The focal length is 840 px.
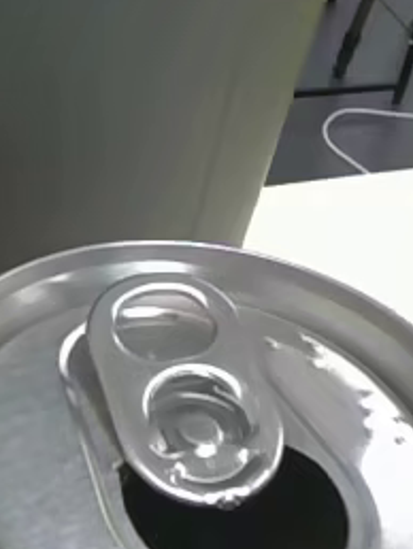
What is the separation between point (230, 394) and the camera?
8.1 cm

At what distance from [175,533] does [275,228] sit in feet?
0.95

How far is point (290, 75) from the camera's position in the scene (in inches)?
6.04

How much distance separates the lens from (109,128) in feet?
0.39

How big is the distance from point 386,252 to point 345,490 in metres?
0.28

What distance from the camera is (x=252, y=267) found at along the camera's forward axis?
9.6 cm

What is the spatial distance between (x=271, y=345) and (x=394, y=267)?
0.865ft

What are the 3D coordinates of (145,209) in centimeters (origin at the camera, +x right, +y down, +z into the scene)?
(-1.0, -1.0, 13.3)

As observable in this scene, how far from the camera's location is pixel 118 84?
0.11 metres

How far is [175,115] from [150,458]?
6.5 cm

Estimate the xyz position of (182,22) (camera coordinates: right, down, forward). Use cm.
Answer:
(-0.4, -3.3, 11.5)

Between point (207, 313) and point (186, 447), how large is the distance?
0.02 meters

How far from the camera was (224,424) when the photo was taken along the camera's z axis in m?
0.08

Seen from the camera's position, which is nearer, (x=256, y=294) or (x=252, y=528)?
(x=252, y=528)

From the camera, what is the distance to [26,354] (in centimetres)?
8.2

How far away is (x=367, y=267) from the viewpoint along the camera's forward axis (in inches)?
13.44

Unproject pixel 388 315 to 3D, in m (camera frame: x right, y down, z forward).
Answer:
(0.019, 0.005, 0.091)

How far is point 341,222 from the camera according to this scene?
0.37 m
